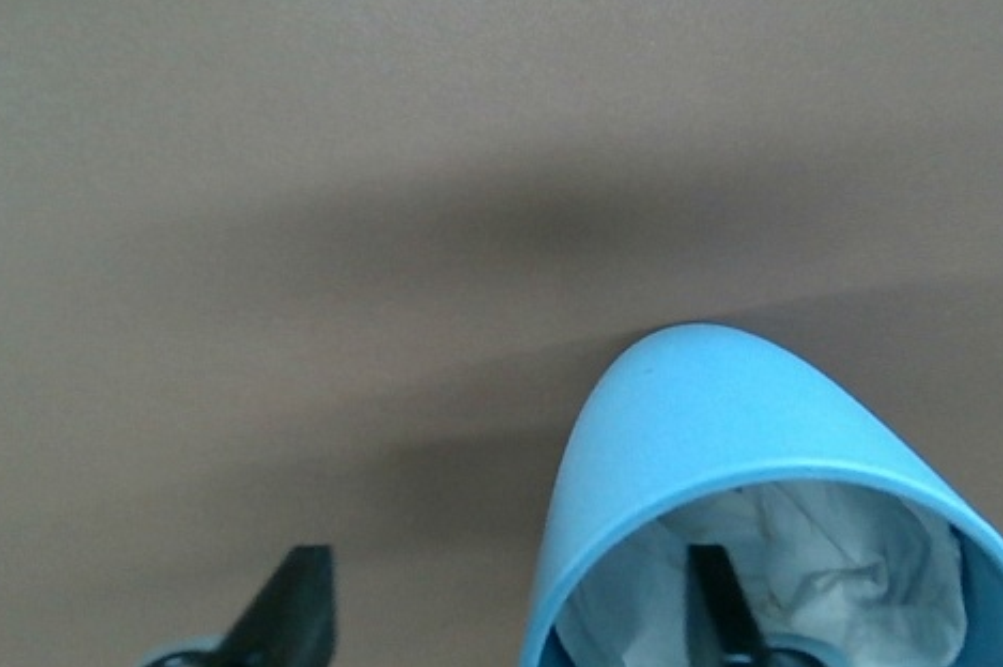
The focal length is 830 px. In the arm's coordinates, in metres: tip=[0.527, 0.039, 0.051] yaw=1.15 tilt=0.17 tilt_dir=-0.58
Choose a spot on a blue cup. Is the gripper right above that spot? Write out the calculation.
Blue cup: pixel (723, 428)
Spot straight below the gripper: (526, 453)
Offset right in the picture ≈ 0.039 m
Offset up in the picture ≈ 0.040 m
Picture right, in the arm's axes = (cos(yaw), sin(yaw)) = (cos(1.15), sin(1.15)) = (0.408, 0.913)
Picture up, in the arm's axes = (-sin(yaw), cos(yaw)) = (-0.913, 0.408)
Move = offset right * picture right + offset up * picture up = 0.039 * (0.408, 0.913) + 0.040 * (-0.913, 0.408) = (-0.021, 0.052) m
Goal = tip + move = (0.527, 0.039) + (-0.021, 0.052) = (0.506, 0.091) m
Distance to move = sqrt((-0.021)^2 + 0.052^2) = 0.056 m
Lined up (within 0.02 m)? 0.056 >= 0.02, so no
